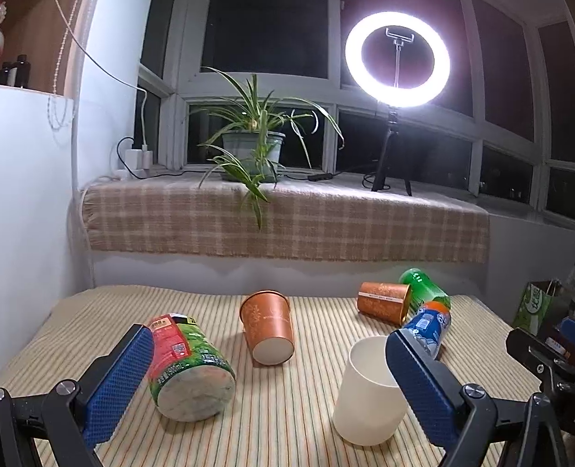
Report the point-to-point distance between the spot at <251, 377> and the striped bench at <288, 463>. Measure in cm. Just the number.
12.6
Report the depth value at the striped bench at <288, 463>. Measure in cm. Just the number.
19.2
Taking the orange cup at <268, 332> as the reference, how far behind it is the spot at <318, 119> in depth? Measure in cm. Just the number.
92.3
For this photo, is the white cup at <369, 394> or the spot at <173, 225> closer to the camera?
white cup at <369, 394>
